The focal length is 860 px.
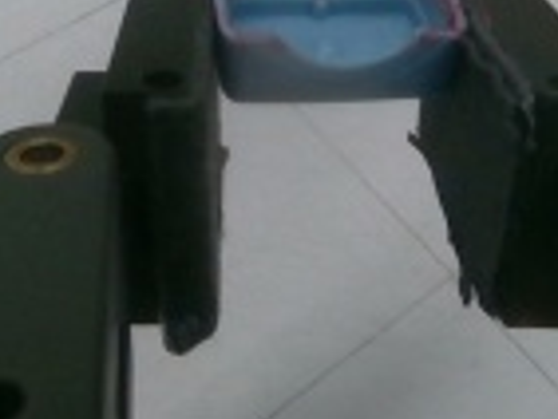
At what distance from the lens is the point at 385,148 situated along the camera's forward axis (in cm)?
17.0

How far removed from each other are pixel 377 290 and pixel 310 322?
0.044 feet

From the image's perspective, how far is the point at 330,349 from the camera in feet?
0.49

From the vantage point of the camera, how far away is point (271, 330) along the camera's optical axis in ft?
0.50

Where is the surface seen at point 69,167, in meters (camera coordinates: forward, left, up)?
(0.072, 0.018, 0.004)

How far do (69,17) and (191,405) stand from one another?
0.292 ft

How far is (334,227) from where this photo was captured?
0.16m

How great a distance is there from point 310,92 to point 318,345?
79 mm

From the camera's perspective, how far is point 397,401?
5.79 inches

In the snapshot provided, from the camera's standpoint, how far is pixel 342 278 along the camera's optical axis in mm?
157

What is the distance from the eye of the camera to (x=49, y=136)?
76mm

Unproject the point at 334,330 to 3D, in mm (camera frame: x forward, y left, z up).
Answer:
(153, -10, -20)

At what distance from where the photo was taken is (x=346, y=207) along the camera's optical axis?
0.537ft

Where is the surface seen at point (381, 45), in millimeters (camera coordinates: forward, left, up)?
(80, -10, 16)

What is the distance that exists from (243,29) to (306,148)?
3.45 inches

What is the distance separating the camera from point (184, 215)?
76 mm
